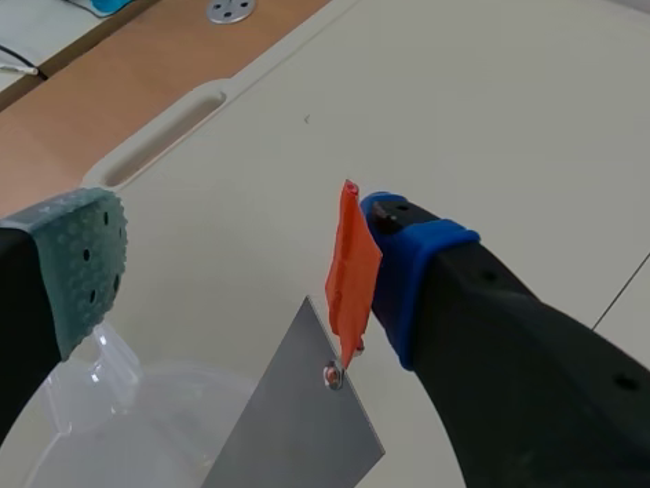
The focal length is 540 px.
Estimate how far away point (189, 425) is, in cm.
26.1
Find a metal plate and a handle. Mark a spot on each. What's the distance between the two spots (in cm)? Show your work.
Metal plate: pixel (223, 11), depth ≈ 81.8 cm
Handle: pixel (178, 122), depth ≈ 38.9 cm
Offset in the image plane ≈ 22.9 cm
Depth offset = 81.8 − 38.9 = 42.9 cm
Straight-line distance = √(offset in the image plane² + depth offset²) = √(22.9² + 42.9²) = 48.6 cm
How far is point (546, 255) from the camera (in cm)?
27.7
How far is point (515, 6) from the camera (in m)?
0.39
